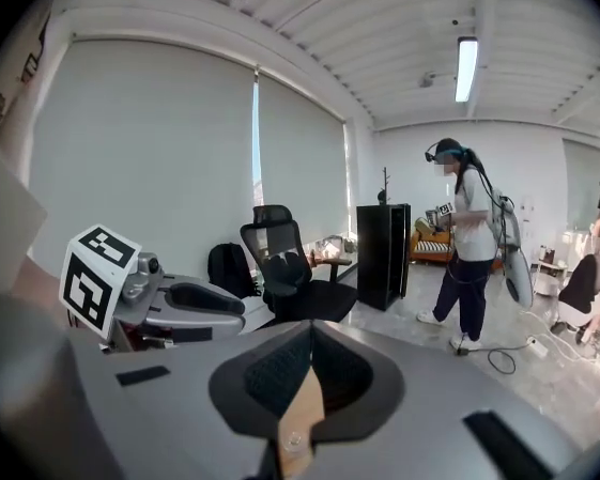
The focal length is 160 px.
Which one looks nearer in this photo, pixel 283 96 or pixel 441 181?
pixel 283 96

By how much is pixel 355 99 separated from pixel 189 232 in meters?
3.246

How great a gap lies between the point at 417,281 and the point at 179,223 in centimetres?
288.0

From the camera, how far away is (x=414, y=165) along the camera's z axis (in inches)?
109.04

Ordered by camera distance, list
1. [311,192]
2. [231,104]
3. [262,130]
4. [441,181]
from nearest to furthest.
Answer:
[231,104] < [262,130] < [311,192] < [441,181]

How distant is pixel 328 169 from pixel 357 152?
77.9cm

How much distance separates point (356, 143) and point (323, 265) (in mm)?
2198

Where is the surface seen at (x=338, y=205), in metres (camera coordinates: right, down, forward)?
(0.629, -0.565, 2.575)

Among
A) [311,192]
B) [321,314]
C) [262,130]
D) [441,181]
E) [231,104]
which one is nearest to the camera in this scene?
[321,314]

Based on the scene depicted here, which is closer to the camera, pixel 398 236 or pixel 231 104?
pixel 231 104

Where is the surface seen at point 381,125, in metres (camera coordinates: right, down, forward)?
(1.776, -2.570, 2.910)

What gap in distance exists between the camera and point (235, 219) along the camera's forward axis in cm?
140.9

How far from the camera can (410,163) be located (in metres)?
2.818

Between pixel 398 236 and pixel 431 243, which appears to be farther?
pixel 431 243

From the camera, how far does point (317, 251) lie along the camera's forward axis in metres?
2.145

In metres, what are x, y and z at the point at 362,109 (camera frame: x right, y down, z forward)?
(1.166, -2.545, 2.504)

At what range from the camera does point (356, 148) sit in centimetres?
251.9

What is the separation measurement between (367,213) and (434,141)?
9.294ft

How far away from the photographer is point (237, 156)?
1.341m

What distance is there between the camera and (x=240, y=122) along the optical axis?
4.236 feet

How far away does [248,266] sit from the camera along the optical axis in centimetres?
136.7

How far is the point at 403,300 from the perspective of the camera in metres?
1.632

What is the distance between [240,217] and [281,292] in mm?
913
